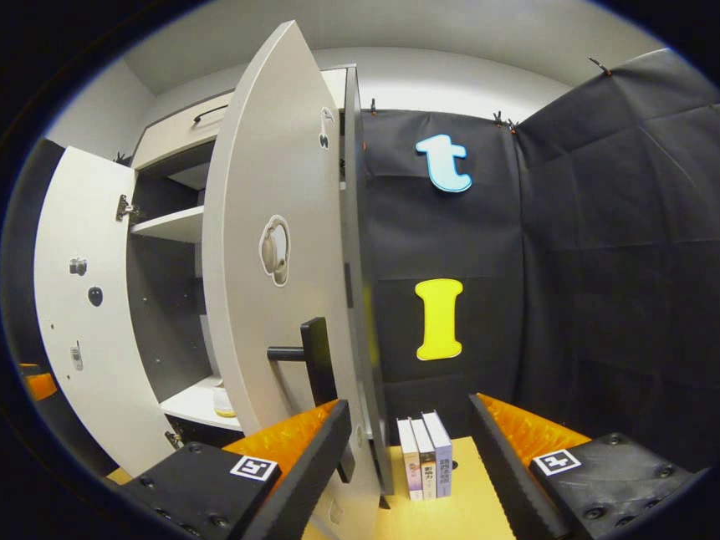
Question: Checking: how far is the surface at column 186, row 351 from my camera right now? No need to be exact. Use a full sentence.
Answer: The z-distance from the camera to the surface at column 186, row 351 is 59 cm.

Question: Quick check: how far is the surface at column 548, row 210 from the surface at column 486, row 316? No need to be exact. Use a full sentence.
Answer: A straight line from the surface at column 548, row 210 to the surface at column 486, row 316 would be 50 cm long.

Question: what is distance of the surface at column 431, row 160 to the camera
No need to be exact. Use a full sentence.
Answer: From where the picture was taken, the surface at column 431, row 160 is about 91 cm away.

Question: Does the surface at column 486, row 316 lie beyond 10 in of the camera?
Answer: Yes

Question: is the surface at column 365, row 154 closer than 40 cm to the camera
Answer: No

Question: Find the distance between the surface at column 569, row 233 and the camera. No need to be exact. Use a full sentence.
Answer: The z-distance from the camera to the surface at column 569, row 233 is 65 cm.

